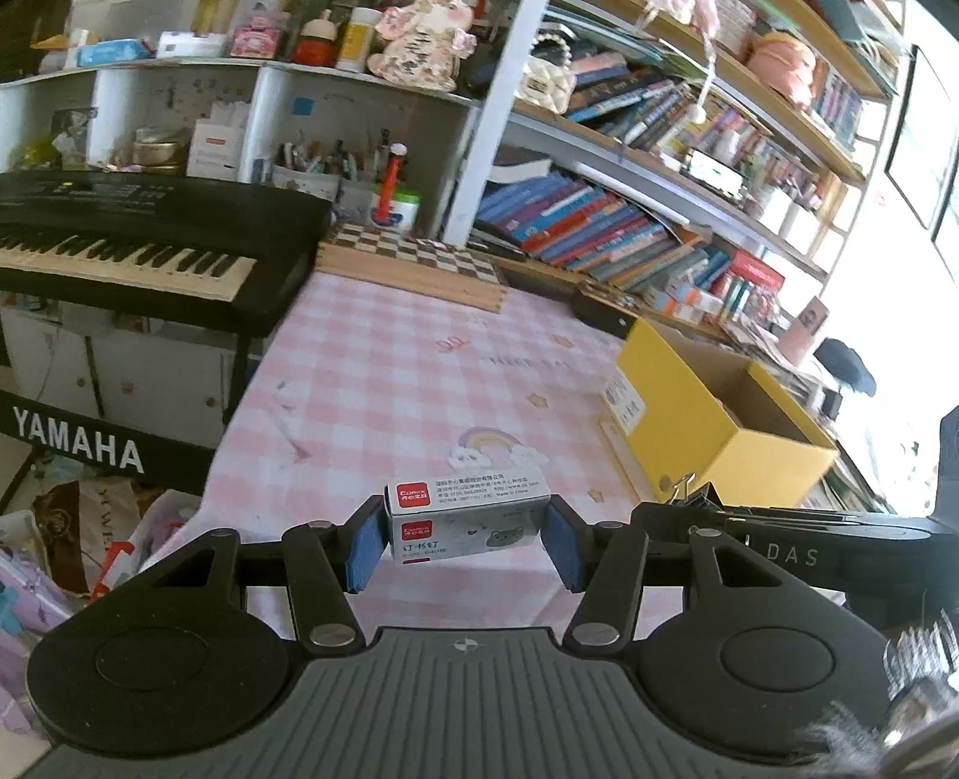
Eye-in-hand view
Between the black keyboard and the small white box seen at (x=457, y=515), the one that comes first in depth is the small white box.
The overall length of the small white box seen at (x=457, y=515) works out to 4.8 centimetres.
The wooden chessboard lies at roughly 60.9 centimetres from the camera.
